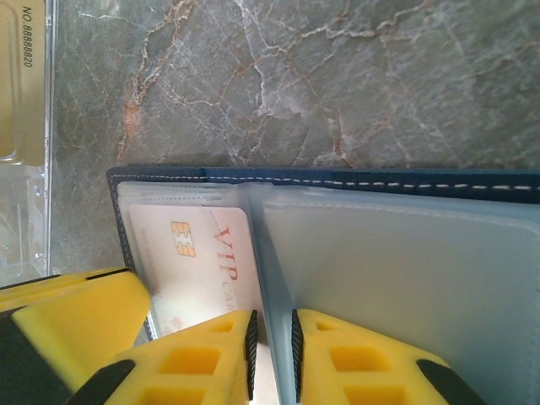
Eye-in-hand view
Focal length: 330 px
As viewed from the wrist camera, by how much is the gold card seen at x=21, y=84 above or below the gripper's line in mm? Estimate: 55mm up.
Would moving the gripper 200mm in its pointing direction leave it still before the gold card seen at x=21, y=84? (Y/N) N
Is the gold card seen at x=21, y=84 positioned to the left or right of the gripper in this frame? Left, no doubt.
